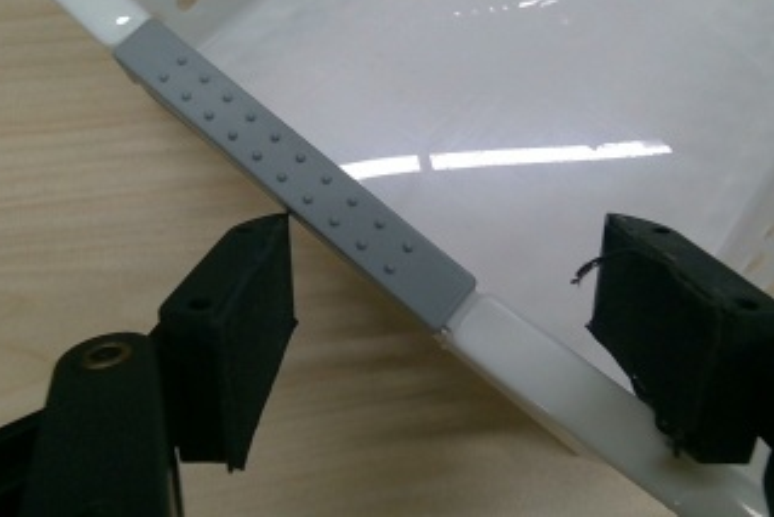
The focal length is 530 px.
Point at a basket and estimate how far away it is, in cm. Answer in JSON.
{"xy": [469, 88], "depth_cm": 19.6}
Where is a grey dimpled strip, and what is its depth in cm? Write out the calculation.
Location: (297, 173)
Endpoints: (273, 196), (311, 149)
Size in pixels = sqrt((311 - 273)^2 + (196 - 149)^2) = 60 px
True size ≈ 1.1 cm
Depth = focal length * true size / size in pixels = 530 * 1.1 / 60 = 9.7 cm
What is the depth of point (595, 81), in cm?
20.0
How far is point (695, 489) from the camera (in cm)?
7.6
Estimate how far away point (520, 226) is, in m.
0.177
